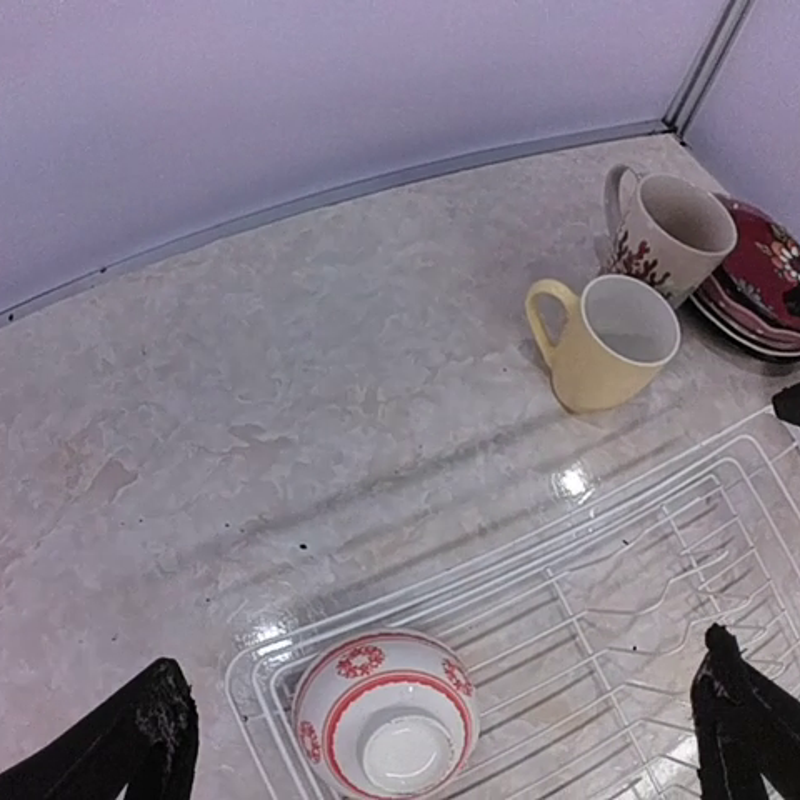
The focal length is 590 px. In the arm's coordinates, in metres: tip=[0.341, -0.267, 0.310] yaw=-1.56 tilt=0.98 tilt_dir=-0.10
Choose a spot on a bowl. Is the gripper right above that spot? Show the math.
Bowl: pixel (385, 720)
Spot straight below the gripper: (377, 703)
Offset right in the image ≈ 0.005 m
Offset up in the image ≈ -0.009 m
Image right, in the arm's axes = (cos(yaw), sin(yaw)) = (cos(-1.56), sin(-1.56)) = (0.011, -1.000)
Image up, in the arm's axes = (-sin(yaw), cos(yaw)) = (1.000, 0.011)
Move = offset right * image right + offset up * image up = 0.005 * (0.011, -1.000) + (-0.009) * (1.000, 0.011) = (-0.009, -0.005) m
New position = tip + move = (0.341, -0.267) + (-0.009, -0.005) = (0.332, -0.272) m
Length of the move = sqrt((-0.009)^2 + (-0.005)^2) = 0.010 m
Lined up (within 0.02 m)? 0.010 < 0.02, so yes
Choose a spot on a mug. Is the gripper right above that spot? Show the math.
Mug: pixel (619, 300)
Spot straight below the gripper: (377, 703)
Offset right in the image ≈ 0.178 m
Offset up in the image ≈ 0.276 m
Image right, in the arm's axes = (cos(yaw), sin(yaw)) = (cos(-1.56), sin(-1.56)) = (0.011, -1.000)
Image up, in the arm's axes = (-sin(yaw), cos(yaw)) = (1.000, 0.011)
Move = offset right * image right + offset up * image up = 0.178 * (0.011, -1.000) + 0.276 * (1.000, 0.011) = (0.278, -0.175) m
New position = tip + move = (0.341, -0.267) + (0.278, -0.175) = (0.619, -0.442) m
Length of the move = sqrt(0.278^2 + (-0.175)^2) = 0.328 m
Lined up (within 0.02 m)? 0.328 >= 0.02, so no
